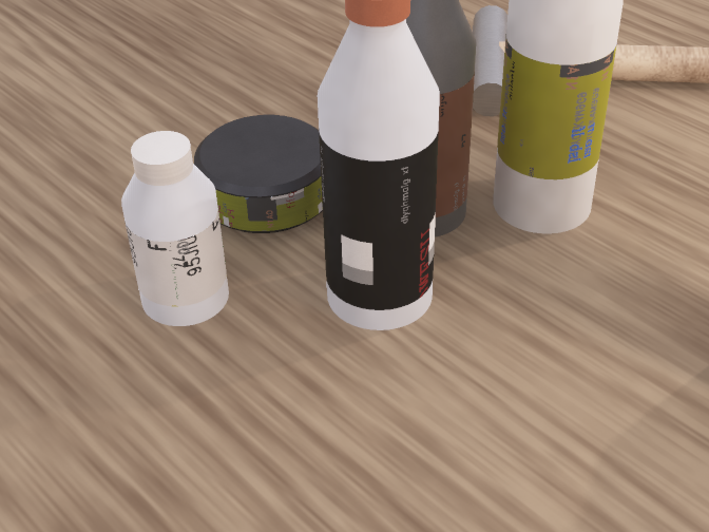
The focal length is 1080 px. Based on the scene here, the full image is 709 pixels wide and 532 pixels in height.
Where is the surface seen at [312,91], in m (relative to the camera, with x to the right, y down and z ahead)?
(-0.030, -0.125, 0.775)

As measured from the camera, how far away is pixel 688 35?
82.4 centimetres

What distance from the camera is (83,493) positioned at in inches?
20.08

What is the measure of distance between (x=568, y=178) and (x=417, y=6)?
0.137m

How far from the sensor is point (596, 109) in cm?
60.0

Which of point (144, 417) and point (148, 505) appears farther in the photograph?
point (144, 417)

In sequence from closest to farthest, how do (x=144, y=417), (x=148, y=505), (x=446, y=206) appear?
(x=148, y=505) < (x=144, y=417) < (x=446, y=206)

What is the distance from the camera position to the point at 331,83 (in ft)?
1.675

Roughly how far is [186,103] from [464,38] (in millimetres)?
260

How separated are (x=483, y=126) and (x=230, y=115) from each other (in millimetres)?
175

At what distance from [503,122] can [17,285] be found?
0.970 ft

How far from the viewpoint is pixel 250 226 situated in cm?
64.6

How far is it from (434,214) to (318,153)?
0.391 ft

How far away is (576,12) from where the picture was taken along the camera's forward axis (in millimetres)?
556

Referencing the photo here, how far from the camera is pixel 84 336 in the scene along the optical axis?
1.936 feet

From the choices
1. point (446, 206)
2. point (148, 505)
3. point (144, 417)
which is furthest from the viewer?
point (446, 206)

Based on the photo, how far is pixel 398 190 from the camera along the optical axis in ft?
1.734

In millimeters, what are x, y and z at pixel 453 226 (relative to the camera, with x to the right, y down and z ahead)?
(59, -24, 650)

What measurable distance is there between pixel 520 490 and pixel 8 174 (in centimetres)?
39.9

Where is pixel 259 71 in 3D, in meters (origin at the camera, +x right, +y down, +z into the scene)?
(-0.070, -0.144, 0.798)

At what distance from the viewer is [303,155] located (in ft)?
2.147
